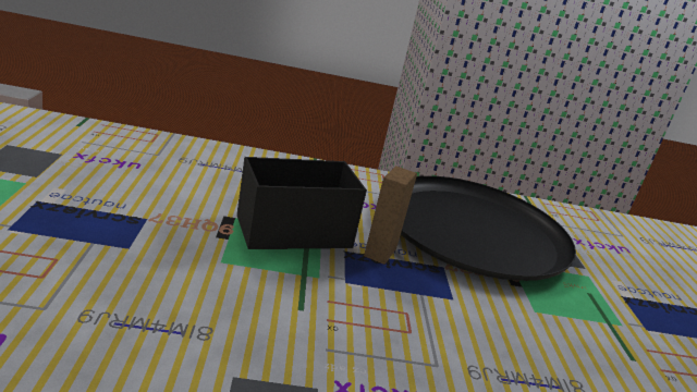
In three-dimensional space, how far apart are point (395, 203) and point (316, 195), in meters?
0.082
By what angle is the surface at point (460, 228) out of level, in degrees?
0
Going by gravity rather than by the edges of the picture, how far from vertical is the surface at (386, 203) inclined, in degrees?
0
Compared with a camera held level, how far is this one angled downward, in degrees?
25
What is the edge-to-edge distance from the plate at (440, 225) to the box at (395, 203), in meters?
0.008
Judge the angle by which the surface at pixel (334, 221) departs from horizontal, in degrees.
90
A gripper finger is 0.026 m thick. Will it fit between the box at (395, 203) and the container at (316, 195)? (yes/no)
no
